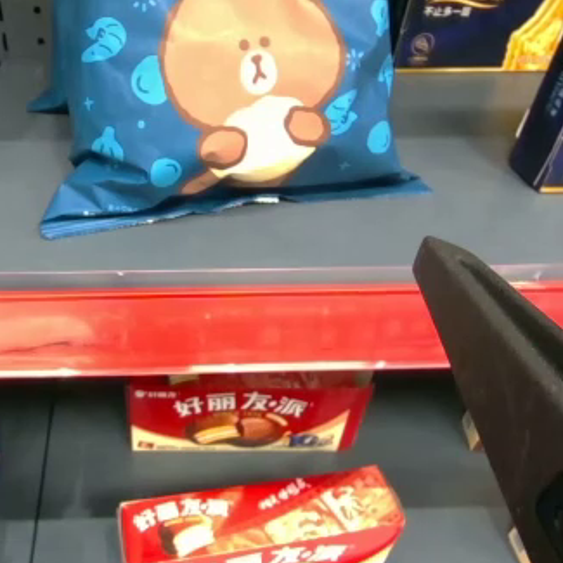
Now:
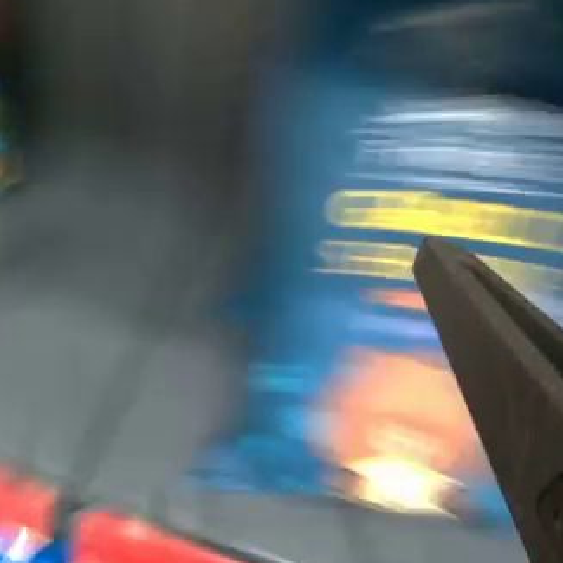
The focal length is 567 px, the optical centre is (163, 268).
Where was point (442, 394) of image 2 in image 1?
[264, 4]
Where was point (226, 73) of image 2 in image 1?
out of view
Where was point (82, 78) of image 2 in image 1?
out of view
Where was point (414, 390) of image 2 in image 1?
[234, 7]
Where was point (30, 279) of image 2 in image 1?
out of view
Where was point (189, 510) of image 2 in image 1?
[33, 261]
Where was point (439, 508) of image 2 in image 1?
[304, 151]
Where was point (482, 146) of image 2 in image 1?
out of view
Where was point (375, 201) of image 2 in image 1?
out of view
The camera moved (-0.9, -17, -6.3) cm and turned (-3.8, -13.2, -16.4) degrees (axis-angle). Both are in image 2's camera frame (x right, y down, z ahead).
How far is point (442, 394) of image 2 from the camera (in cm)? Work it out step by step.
Match in image 1: (264, 4)
Lens distortion: small
Corrected for the turn = (264, 4) rotated by (3.8, 13.2, 16.4) degrees = (500, -5)
Disparity in y = -5 - 394 = -399 px
Pixels from centre = -5 - 268 = -273 px
Depth = (focal length * move down - pixels from centre * move ahead) / disparity = (567 * (-17) - (-273) * (-6.3)) / (-399) = (-9639 - 1719.9) / (-399) = -11358.9 / (-399) = 28.5 cm
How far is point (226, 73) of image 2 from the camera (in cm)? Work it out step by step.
Match in image 1: out of view, so can't triangulate
Depth ≈ 42.0 cm
